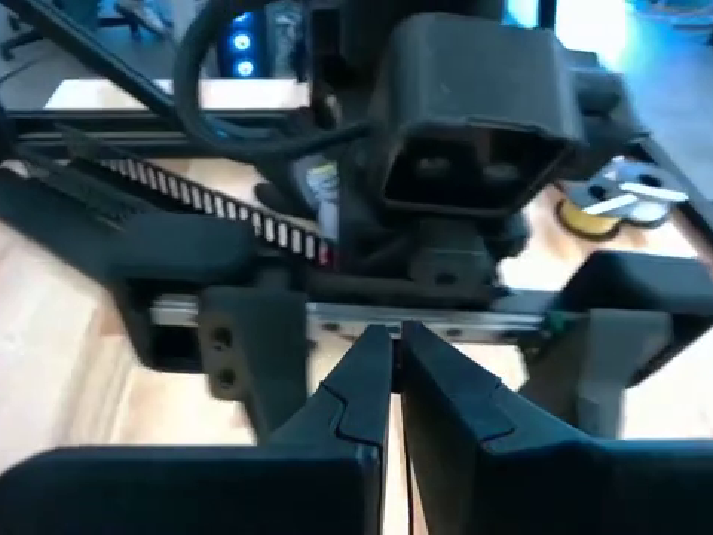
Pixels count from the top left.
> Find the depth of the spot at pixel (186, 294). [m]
About 0.141 m
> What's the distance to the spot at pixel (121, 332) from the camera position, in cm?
About 37.8 cm
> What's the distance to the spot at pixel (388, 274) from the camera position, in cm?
About 14.9 cm
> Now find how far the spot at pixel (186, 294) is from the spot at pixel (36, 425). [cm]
About 26.5 cm
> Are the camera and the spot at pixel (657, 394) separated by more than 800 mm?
No
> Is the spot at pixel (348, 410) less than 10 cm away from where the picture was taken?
Yes
